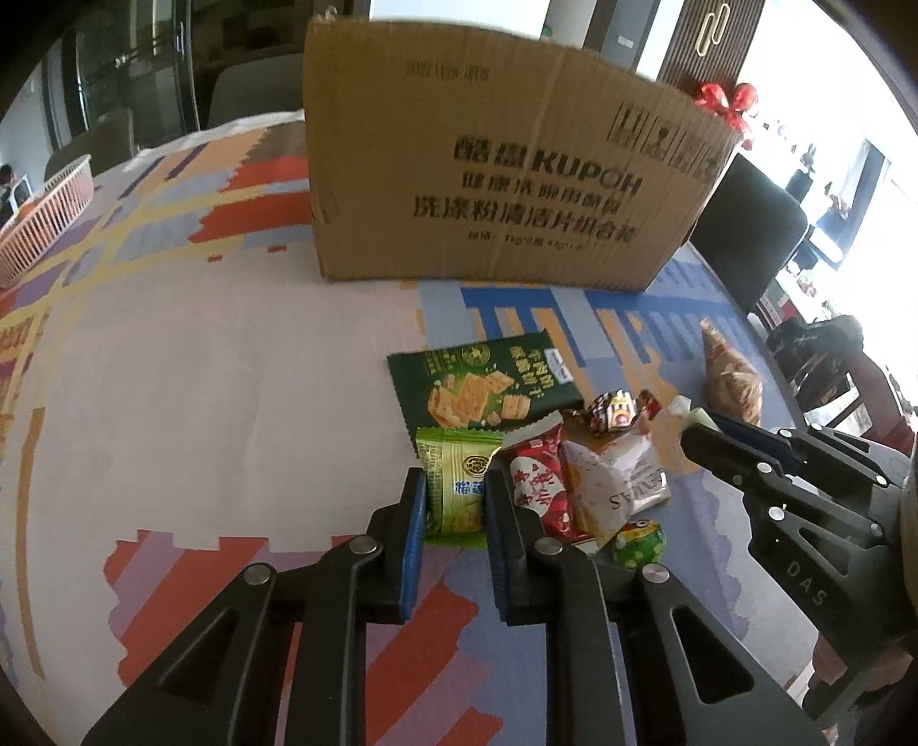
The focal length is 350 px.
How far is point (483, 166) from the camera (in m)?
0.139
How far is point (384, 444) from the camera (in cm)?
15.1
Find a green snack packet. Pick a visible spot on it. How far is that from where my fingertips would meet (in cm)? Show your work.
Where the fingertips would meet: at (454, 482), depth: about 13.1 cm
Green snack packet: at (454, 457), depth: about 11.7 cm
Ahead = object depth - fingertip depth = 11.7 - 13.1 = -1.4 cm
Right of the fingertips: about 0.0 cm
Down from the fingertips: about -1.3 cm
Total distance = sqrt(ahead^2 + right^2 + down^2) = sqrt((-1.4)^2 + 0.0^2 + (-1.3)^2) = 1.9 cm
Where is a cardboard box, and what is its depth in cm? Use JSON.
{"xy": [463, 151], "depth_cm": 13.2}
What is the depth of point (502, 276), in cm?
21.1
